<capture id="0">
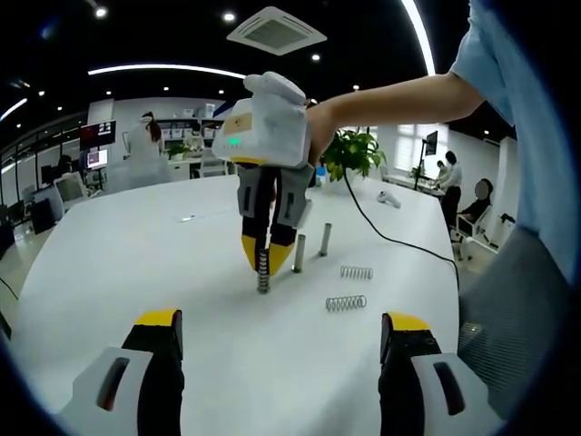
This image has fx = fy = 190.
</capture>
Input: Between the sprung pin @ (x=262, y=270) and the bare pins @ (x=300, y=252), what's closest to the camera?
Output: The sprung pin
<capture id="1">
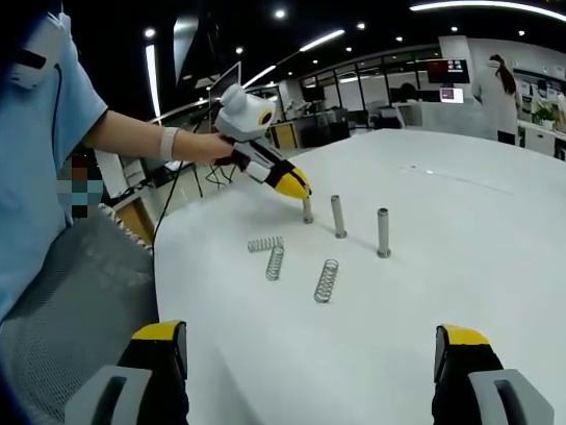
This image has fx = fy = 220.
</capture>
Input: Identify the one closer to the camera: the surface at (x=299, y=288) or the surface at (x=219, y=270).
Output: The surface at (x=299, y=288)
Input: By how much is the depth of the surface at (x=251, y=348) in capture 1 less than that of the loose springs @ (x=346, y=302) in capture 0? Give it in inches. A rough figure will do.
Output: 2 in
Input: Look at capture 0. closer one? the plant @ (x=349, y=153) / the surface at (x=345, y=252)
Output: The surface at (x=345, y=252)
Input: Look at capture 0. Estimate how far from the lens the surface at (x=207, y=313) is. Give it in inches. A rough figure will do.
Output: Around 7 in
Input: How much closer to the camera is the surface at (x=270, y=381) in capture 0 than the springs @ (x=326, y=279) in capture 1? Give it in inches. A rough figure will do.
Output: 4 in
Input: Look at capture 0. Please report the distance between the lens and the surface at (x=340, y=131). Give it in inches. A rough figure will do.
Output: Around 31 in
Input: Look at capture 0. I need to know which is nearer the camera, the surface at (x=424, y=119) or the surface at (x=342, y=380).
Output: The surface at (x=342, y=380)
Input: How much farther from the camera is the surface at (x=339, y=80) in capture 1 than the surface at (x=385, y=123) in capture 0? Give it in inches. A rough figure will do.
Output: 194 in
